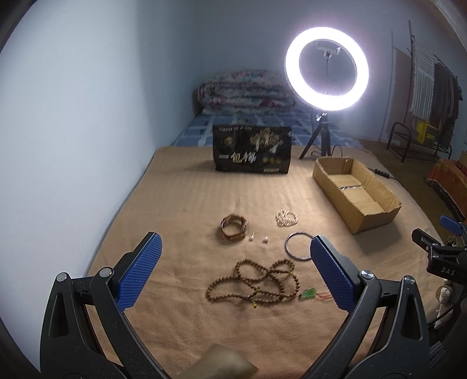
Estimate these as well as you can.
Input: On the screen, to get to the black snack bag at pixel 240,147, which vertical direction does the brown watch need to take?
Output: up
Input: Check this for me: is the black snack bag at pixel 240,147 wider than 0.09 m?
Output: Yes
